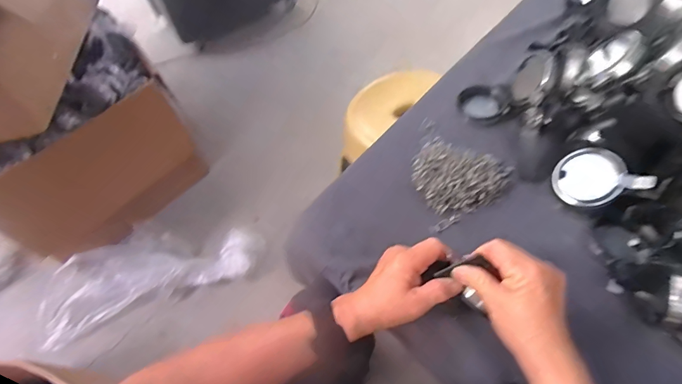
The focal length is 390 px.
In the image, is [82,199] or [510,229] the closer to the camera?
[510,229]

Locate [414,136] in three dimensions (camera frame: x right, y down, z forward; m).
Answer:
(0.108, -0.082, 0.571)

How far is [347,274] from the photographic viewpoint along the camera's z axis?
45.9 cm

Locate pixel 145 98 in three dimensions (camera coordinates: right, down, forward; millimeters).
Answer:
(-436, -208, 860)

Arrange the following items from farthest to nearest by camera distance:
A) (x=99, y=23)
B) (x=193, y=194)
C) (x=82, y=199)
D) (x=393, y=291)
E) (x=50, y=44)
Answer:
(x=193, y=194) → (x=99, y=23) → (x=82, y=199) → (x=50, y=44) → (x=393, y=291)

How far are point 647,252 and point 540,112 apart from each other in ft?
0.659

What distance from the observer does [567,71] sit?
0.487 metres

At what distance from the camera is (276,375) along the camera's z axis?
1.215 feet

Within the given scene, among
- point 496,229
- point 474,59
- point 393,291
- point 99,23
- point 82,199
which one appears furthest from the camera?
point 99,23

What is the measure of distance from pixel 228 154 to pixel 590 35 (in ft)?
3.229

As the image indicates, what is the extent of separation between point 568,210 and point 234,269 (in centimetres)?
73.4

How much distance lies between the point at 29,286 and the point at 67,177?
0.354 m

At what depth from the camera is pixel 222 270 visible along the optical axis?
94.1 centimetres

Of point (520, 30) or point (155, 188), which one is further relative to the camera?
point (155, 188)

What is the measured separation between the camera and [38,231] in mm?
831

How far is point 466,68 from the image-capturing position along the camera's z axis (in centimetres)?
64.1

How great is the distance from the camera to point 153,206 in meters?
0.999

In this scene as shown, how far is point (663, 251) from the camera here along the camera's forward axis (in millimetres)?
398

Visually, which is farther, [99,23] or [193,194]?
[193,194]

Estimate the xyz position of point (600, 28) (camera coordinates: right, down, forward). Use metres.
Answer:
(0.359, -0.227, 0.534)

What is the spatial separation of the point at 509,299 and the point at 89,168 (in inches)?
34.04

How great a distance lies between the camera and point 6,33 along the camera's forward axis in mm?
646

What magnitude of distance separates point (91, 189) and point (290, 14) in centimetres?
117.7
